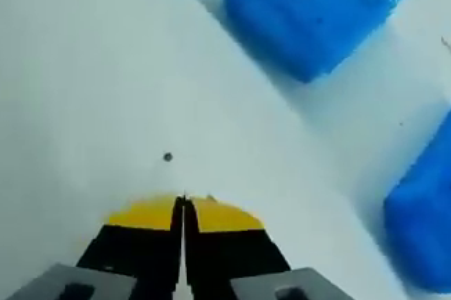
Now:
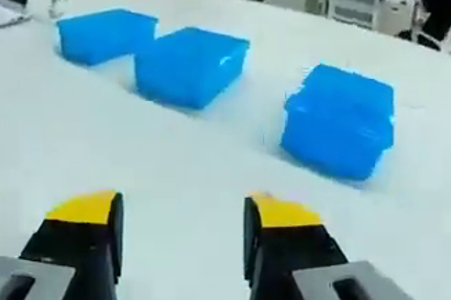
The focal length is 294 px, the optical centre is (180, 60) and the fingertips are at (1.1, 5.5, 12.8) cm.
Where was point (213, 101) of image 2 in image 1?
[331, 73]
